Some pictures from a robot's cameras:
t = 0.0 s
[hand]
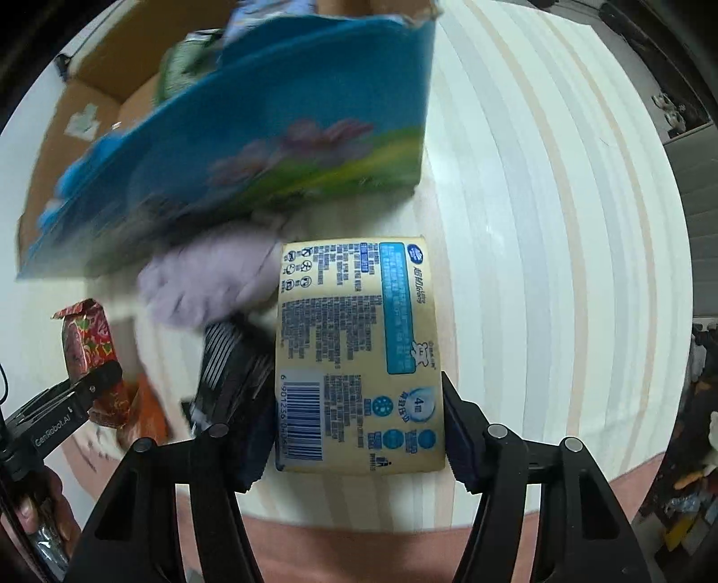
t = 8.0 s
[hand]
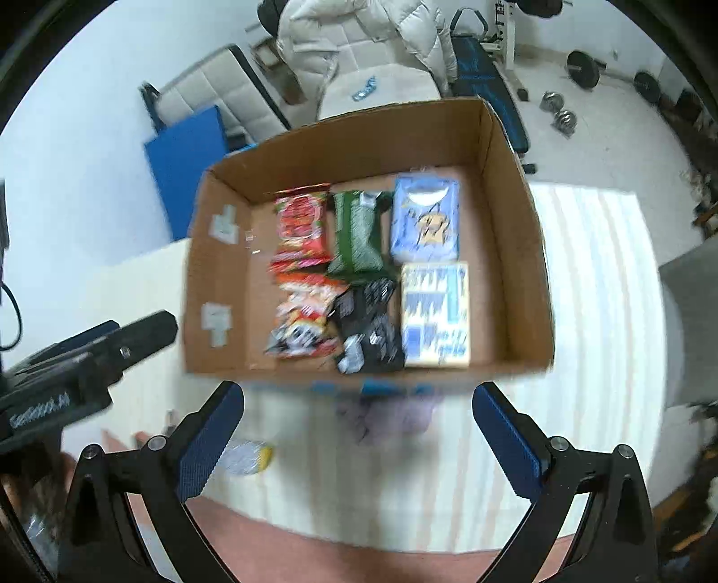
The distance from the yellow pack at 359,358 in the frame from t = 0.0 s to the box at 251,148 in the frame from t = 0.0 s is 7.9 centimeters.
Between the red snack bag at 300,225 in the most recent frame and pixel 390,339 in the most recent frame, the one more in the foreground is pixel 390,339 in the most recent frame.
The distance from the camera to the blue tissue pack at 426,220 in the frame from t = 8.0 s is 27.6 centimeters.
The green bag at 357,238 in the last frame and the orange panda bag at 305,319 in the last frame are 9.9 centimeters apart.
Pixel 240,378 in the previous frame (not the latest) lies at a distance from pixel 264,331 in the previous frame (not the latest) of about 3.1 centimeters.
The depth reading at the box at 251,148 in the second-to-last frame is 7.6 centimeters.
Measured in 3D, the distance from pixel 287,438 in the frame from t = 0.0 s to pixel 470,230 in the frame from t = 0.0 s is 13.6 centimeters.
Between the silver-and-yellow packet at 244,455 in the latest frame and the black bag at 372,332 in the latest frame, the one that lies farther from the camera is the silver-and-yellow packet.
